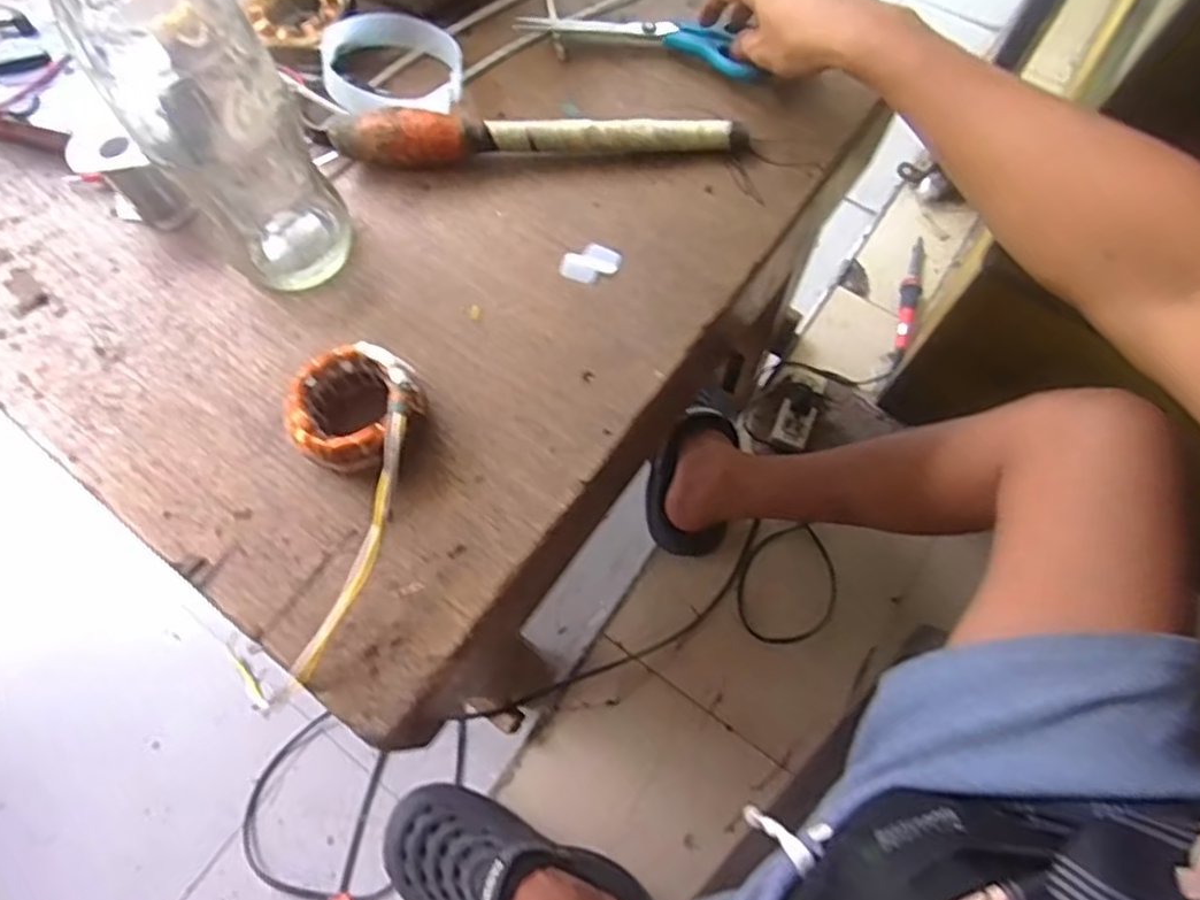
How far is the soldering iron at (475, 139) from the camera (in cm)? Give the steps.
Edges: (325, 139), (749, 139)
Real size across the view ~ 30.5 cm
Size in the image = 749 - 325 = 424 px
Focal length ~ 710 px
Depth = focal length * real size / size in the image = 710 * 30.5 / 424 = 51.1 cm
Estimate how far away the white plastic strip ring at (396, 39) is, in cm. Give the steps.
Edges: (321, 63), (463, 63)
Real size across the view ~ 10.7 cm
Size in the image = 463 - 321 = 142 px
Depth = focal length * real size / size in the image = 710 * 10.7 / 142 = 53.5 cm
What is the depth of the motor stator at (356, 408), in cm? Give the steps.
Edges: (283, 408), (427, 408)
Real size across the view ~ 8.3 cm
Size in the image = 427 - 283 = 144 px
Depth = focal length * real size / size in the image = 710 * 8.3 / 144 = 40.9 cm
